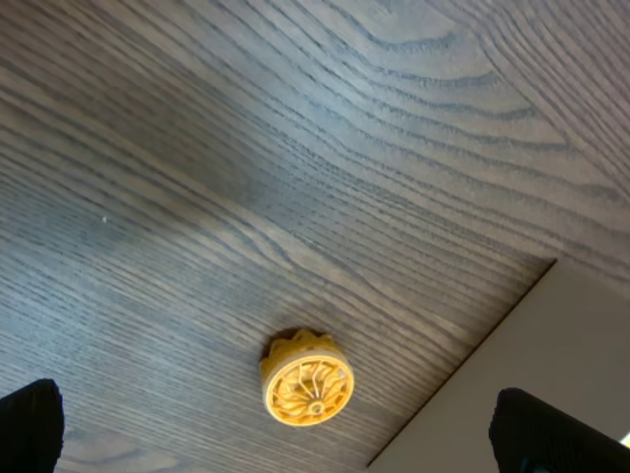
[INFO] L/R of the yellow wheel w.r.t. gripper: right
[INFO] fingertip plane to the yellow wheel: 11.2 cm
